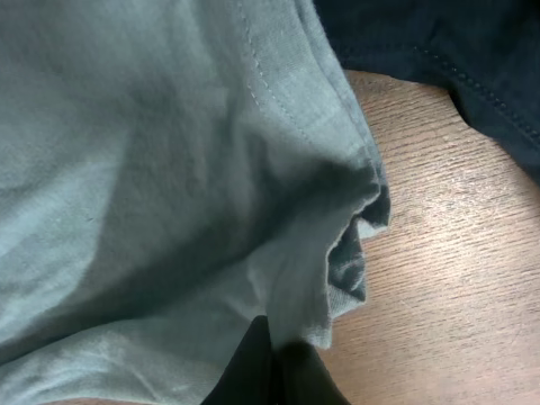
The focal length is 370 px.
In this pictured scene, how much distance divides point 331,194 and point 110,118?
0.09 metres

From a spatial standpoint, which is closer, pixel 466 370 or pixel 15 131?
pixel 15 131

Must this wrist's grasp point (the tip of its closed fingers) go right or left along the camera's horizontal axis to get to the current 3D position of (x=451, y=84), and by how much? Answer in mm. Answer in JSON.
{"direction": "right", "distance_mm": 57}

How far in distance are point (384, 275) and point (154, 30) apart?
14.0 cm

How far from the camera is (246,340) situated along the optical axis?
78 millimetres

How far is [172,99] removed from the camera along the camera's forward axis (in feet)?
0.42

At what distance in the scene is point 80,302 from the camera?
172 millimetres

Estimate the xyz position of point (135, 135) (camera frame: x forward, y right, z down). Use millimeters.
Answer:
(137, -50, -25)

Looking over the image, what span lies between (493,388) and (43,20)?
284 millimetres

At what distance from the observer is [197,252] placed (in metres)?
0.16

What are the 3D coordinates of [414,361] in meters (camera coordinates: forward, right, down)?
(0.202, 0.081, 0.089)

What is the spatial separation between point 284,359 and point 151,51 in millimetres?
104

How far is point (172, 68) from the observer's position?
12.3 centimetres

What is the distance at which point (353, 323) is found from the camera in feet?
0.61

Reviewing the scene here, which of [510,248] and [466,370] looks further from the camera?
[466,370]

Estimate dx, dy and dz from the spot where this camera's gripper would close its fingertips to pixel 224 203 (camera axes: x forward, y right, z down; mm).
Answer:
(54, -19, -34)

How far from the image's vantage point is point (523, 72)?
108 millimetres

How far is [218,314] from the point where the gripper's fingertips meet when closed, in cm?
8.0

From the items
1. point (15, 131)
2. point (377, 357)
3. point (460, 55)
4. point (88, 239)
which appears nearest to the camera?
point (460, 55)

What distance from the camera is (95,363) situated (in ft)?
0.60

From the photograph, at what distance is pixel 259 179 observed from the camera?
0.14 meters

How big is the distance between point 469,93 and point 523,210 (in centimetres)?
7.7

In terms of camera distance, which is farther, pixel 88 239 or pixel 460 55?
pixel 88 239

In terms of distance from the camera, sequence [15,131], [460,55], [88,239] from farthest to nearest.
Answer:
[88,239], [15,131], [460,55]

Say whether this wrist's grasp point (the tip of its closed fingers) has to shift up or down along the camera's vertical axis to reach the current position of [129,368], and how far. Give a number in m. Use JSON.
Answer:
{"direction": "down", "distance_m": 0.049}

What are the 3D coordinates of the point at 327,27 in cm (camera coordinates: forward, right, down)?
(10.4, 1.7, -5.0)

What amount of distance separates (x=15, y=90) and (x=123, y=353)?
127mm
